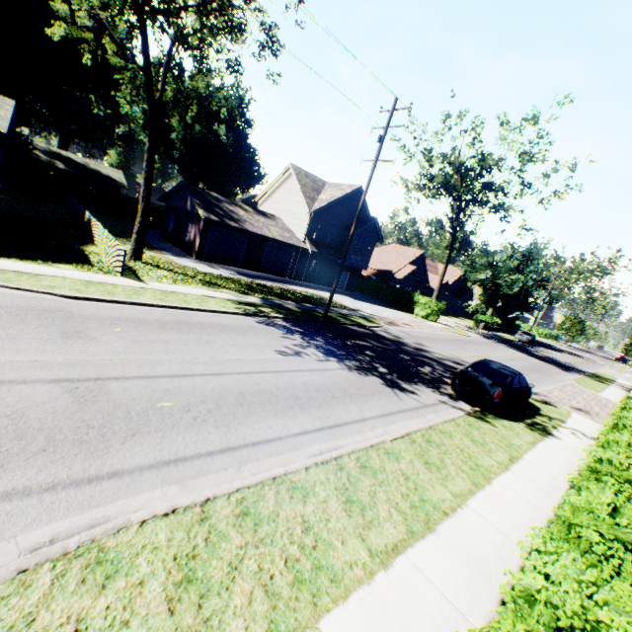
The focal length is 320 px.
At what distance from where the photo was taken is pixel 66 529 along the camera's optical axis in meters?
3.60

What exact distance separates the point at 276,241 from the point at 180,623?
28.7 meters

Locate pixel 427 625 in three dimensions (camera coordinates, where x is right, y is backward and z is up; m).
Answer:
(1.30, -3.71, -3.64)

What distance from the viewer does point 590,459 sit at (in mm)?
6133

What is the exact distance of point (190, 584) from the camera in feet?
11.0

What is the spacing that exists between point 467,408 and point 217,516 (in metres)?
10.2

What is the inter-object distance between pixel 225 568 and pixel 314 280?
31.6 m

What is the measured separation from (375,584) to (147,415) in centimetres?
459

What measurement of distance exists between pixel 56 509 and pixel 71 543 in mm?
636

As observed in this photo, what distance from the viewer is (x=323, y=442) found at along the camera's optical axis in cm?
677

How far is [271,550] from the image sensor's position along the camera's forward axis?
157 inches

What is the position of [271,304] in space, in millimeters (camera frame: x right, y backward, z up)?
(-2513, -17672, 635)

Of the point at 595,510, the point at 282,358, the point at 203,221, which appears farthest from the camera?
the point at 203,221

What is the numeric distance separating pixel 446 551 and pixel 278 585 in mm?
2771

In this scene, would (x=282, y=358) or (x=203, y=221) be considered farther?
(x=203, y=221)

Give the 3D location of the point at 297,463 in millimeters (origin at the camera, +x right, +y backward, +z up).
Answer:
(-330, -5711, -2668)

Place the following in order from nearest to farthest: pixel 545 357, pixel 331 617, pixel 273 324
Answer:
pixel 331 617 → pixel 273 324 → pixel 545 357

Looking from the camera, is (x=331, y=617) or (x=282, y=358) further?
(x=282, y=358)

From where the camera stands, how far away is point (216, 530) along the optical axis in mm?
4023

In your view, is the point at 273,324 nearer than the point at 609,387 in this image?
Yes

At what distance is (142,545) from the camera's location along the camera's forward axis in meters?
3.59

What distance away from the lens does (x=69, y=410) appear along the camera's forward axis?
5.39 m

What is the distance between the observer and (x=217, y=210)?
26094mm
